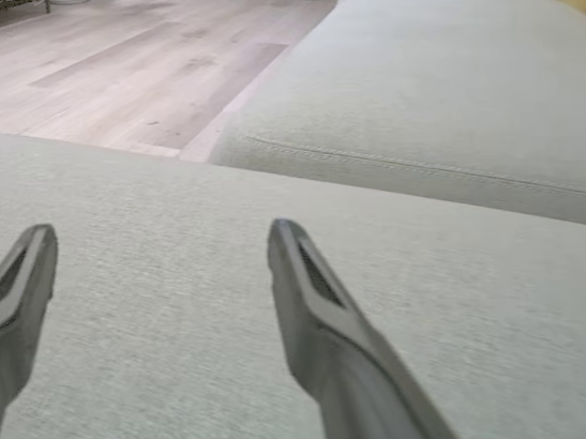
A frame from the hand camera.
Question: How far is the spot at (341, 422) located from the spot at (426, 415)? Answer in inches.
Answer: 0.4 in

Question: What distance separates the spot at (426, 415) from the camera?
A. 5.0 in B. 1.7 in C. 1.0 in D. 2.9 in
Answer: D

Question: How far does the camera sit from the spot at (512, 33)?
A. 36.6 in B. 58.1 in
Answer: A

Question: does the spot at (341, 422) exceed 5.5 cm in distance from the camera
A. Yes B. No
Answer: A

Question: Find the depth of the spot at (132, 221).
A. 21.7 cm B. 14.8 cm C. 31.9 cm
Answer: C

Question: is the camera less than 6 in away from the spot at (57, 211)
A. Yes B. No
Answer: B

